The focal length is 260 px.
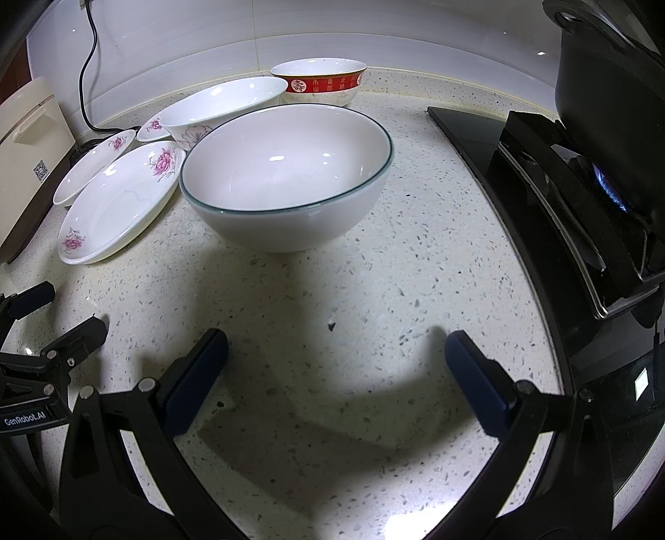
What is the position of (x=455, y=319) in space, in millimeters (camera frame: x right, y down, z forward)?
(58, 27, 113)

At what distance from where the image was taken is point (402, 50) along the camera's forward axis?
0.826ft

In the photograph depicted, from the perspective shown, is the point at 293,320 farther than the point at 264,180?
No

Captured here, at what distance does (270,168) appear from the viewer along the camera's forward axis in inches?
5.69

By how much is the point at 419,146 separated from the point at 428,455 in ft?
0.752

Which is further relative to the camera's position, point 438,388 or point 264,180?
point 264,180

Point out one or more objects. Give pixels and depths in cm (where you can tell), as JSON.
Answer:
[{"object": "black pot", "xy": [611, 66]}, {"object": "blue flame", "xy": [609, 189]}, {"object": "plain white bowl", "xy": [286, 178], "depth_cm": 14.6}, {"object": "black stove", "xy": [552, 199]}, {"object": "red-banded bowl", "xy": [320, 81], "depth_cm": 17.7}]

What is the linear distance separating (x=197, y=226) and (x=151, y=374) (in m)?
0.093

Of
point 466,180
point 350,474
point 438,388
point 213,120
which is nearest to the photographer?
point 350,474

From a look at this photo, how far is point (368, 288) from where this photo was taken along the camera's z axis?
12.3 cm

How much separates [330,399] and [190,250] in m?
0.111

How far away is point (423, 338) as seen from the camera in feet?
0.355

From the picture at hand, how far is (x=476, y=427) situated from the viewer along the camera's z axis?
0.081 meters

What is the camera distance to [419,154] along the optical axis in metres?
0.198

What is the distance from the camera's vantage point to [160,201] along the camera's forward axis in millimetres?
134

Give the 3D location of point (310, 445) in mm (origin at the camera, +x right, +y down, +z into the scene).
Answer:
(-10, 70, 80)

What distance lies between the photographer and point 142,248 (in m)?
0.134

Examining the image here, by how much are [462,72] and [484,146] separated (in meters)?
0.184
